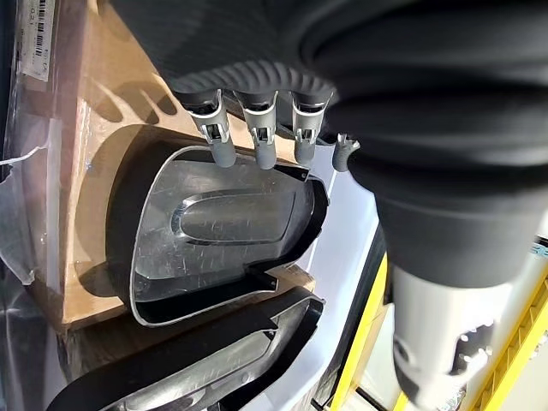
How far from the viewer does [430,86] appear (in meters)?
0.048

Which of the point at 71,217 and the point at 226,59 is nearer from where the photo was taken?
the point at 226,59

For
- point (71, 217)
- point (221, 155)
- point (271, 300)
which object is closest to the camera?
point (221, 155)

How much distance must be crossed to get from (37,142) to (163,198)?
9.9 centimetres

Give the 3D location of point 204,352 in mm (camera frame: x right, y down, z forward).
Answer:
(-70, 121, 248)

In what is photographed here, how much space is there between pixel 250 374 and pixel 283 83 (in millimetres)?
333

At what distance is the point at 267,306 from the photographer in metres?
0.331

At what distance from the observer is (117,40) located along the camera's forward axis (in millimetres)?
185

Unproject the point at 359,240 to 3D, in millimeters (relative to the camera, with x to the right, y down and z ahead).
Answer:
(128, 31, 433)

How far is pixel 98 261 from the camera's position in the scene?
219 mm

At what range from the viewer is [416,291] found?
0.064m

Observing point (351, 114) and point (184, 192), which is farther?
point (184, 192)

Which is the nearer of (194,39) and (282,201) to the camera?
(194,39)

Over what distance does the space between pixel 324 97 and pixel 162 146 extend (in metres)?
0.142

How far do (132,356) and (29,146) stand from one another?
0.189 meters

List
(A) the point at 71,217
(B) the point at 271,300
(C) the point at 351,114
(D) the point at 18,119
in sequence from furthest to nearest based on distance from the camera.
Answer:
(B) the point at 271,300 → (D) the point at 18,119 → (A) the point at 71,217 → (C) the point at 351,114

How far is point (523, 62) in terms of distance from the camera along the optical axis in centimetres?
3.9

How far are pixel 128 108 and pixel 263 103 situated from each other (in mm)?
124

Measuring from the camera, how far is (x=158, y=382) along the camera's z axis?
0.211 meters

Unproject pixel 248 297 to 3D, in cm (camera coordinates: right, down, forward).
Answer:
(-3.8, 9.4, 32.8)

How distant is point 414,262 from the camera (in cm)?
6.2

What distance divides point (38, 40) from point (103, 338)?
0.243 meters

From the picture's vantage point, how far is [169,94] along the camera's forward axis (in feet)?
0.722
